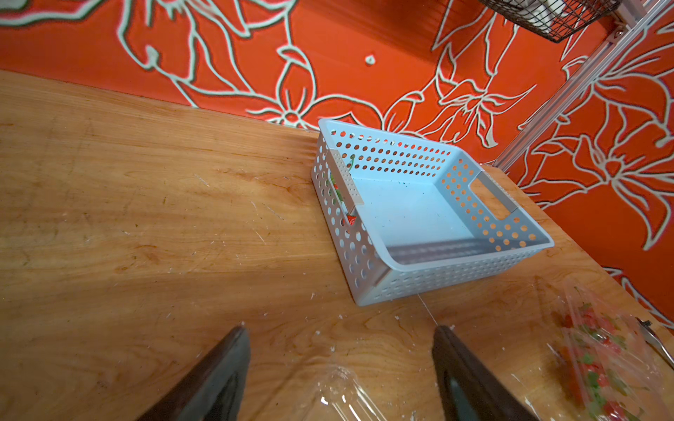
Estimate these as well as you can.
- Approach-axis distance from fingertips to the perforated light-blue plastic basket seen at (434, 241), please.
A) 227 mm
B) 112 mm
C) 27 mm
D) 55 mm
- A) 227 mm
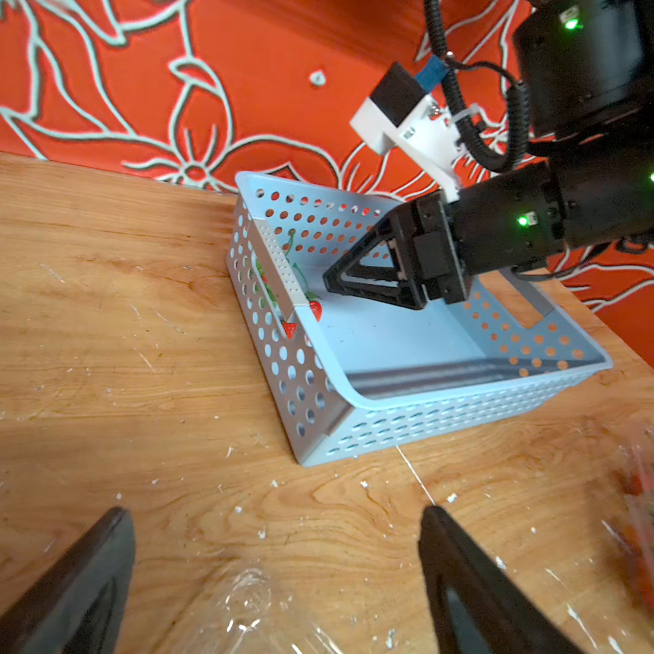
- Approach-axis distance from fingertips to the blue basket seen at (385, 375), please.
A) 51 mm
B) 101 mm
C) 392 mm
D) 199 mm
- D) 199 mm
